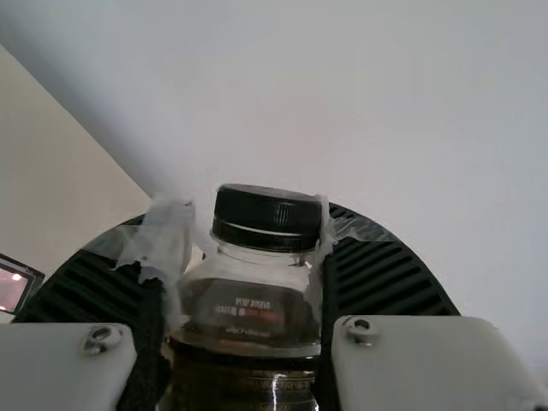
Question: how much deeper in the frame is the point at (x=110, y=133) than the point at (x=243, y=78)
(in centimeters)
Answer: 8.0 cm

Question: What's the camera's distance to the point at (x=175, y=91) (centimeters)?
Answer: 45.6 cm

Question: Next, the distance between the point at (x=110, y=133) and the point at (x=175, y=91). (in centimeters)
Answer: 14.1 cm

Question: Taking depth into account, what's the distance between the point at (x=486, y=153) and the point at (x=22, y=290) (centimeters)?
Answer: 65.5 cm

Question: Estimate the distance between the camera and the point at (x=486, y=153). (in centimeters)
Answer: 52.1 cm

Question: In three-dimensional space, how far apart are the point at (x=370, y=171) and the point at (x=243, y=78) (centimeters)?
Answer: 26.1 cm

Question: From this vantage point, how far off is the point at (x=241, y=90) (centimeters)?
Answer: 45.1 cm

